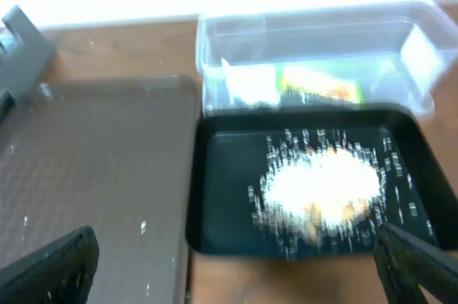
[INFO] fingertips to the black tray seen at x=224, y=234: 22.2 centimetres
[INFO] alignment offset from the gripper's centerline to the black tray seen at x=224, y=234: 0.7 centimetres left, 14.4 centimetres down
